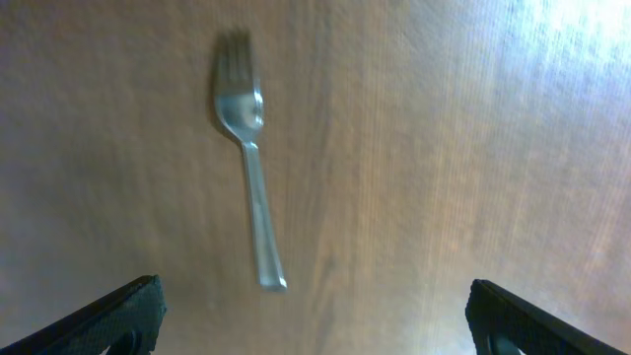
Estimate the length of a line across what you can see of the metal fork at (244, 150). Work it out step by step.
True size ≈ 18.2 cm
Endpoints: (230, 34), (262, 287)
Apparent size = √((262 − 230)² + (287 − 34)²) = 255 px
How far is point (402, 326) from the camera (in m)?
0.251
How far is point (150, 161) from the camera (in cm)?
22.5
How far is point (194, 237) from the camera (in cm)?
24.1
